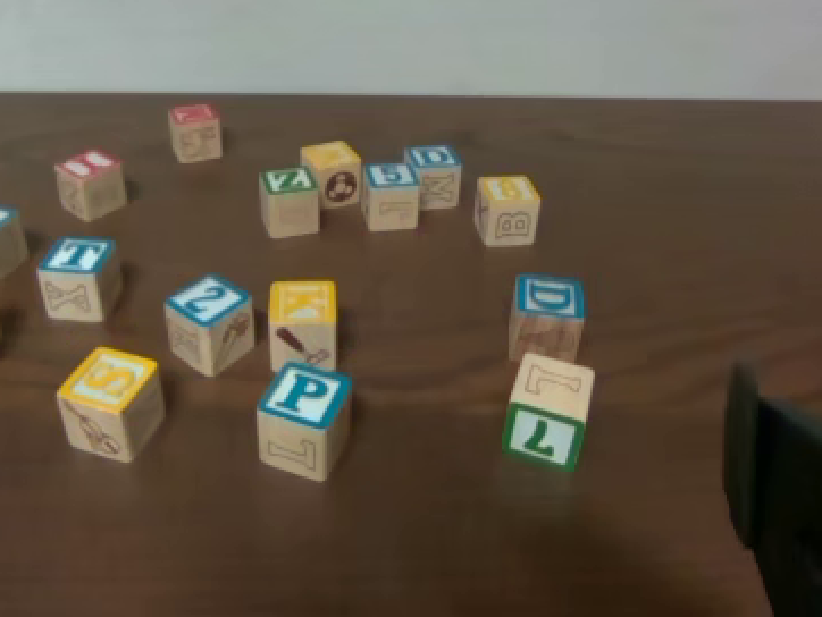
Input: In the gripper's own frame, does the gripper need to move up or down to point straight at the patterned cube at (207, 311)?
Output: down
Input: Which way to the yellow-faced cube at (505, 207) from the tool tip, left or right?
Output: right
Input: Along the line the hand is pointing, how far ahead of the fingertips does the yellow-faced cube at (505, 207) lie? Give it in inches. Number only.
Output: 12.4
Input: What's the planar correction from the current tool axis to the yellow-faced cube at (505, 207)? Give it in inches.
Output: 3.4 right and 4.2 down
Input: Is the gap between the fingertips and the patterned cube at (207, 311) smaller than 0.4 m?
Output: yes
